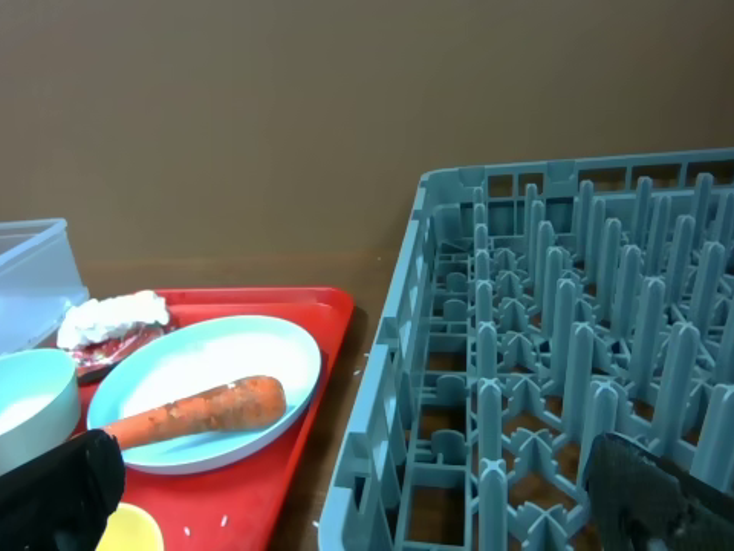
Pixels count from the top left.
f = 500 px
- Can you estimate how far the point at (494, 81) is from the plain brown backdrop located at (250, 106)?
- 27.9 cm
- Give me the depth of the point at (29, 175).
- 67.3 cm
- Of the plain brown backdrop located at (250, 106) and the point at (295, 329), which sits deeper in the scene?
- the plain brown backdrop located at (250, 106)
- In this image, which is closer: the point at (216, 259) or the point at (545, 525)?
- the point at (545, 525)
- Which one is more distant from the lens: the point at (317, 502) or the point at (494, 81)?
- the point at (494, 81)
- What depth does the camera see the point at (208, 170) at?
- 62.8 cm
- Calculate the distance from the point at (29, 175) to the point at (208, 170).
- 27.2 cm
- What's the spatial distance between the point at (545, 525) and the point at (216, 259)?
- 54.5 cm
